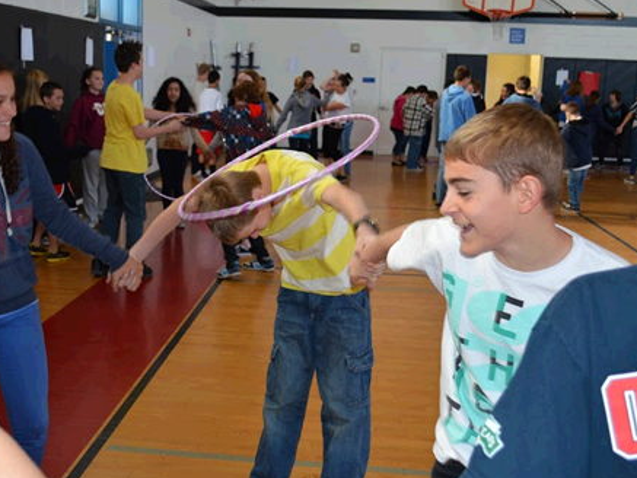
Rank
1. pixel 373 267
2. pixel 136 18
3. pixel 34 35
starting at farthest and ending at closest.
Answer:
pixel 136 18
pixel 34 35
pixel 373 267

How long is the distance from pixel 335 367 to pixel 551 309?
2.28 metres

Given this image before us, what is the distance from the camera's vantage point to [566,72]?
19522 mm

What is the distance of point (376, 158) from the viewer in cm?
1989

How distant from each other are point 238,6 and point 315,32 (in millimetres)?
1958

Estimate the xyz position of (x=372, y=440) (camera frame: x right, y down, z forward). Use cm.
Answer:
(29, 109, 436)

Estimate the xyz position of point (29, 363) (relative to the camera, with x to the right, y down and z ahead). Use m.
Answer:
(-1.12, 0.48, 3.06)

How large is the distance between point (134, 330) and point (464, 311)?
4.27 meters

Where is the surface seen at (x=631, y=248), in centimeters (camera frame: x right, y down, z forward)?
(359, 12, 959)

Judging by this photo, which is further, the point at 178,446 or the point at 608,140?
the point at 608,140

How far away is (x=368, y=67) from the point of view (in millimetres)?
19921

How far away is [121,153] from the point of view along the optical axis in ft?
23.8

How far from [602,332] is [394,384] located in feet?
14.1

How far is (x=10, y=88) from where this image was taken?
3109 mm

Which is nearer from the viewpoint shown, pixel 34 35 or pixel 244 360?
pixel 244 360

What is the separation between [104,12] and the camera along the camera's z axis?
11.7 meters

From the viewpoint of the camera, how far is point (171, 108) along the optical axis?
8.96m

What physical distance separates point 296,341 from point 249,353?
95.3 inches

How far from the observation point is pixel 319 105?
47.7 feet

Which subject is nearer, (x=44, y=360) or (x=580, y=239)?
(x=580, y=239)

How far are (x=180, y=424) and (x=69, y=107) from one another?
679cm

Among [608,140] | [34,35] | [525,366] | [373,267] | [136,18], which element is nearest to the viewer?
[525,366]

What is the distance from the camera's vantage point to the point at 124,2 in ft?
42.0
